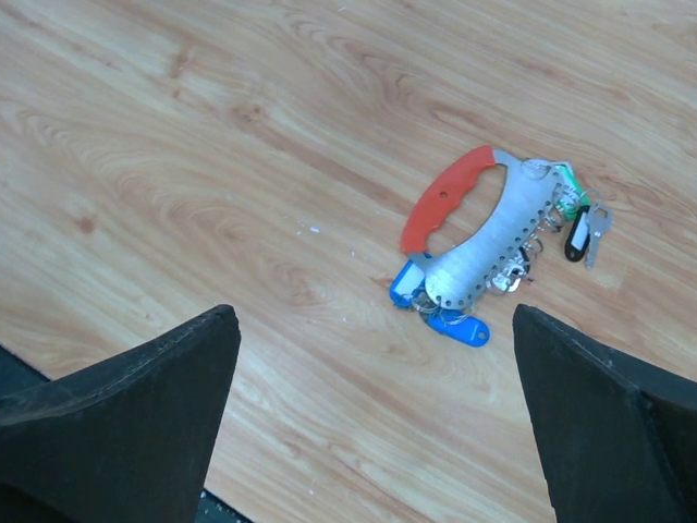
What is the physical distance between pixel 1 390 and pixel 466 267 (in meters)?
0.378

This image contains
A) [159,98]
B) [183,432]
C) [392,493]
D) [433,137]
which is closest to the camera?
[183,432]

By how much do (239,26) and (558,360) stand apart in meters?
0.444

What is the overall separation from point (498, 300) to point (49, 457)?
1.108 feet

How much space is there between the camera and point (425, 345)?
0.362m

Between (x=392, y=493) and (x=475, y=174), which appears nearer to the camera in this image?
(x=392, y=493)

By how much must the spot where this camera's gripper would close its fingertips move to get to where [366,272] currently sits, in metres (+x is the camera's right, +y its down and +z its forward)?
(0.012, -0.008, 0.230)

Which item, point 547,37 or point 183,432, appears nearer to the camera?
point 183,432

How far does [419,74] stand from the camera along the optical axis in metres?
0.416

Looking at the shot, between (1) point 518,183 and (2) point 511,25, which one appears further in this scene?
(2) point 511,25

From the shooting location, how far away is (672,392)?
7.3 cm

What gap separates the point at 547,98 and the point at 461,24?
0.350ft

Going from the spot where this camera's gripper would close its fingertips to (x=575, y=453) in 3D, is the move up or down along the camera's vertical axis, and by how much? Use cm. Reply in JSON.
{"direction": "down", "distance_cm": 2.4}

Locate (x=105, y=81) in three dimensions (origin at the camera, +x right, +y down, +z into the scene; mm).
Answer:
(-225, -167, 444)

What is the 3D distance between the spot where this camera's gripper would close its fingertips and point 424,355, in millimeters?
225

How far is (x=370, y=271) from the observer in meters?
0.379

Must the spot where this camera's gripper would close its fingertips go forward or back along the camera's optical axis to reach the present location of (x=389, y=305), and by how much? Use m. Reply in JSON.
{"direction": "forward", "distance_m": 0.222}

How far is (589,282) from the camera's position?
0.360 m

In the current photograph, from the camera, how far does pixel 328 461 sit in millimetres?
350

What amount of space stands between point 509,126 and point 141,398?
0.382 meters

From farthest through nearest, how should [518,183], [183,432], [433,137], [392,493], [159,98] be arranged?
[159,98], [433,137], [518,183], [392,493], [183,432]

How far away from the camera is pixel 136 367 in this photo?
0.311ft

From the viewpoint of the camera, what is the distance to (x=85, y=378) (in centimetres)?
9.1

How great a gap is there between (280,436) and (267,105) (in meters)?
0.281

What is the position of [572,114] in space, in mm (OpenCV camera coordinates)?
(195, -128, 393)

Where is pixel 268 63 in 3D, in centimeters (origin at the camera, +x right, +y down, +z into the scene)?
(-7.3, -18.2, 43.3)

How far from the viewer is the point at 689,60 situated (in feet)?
1.296
